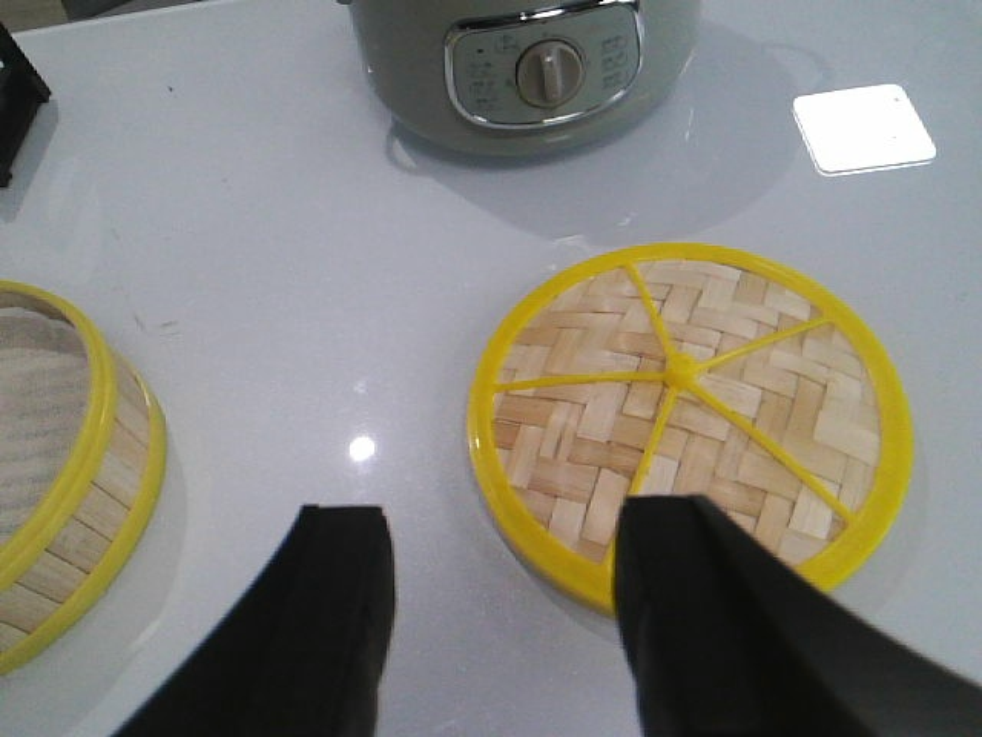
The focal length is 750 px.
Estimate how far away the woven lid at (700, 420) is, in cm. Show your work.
Actual size ≈ 21.9 cm
Endpoints: (470, 443), (908, 400)
Apparent size = sqrt((908 - 470)^2 + (443 - 400)^2) = 440 px
Depth = focal length * actual size / apparent size = 750 * 21.9 / 440 = 37.3 cm
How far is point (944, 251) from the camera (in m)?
0.45
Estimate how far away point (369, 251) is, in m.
0.51
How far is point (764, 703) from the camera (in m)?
0.07
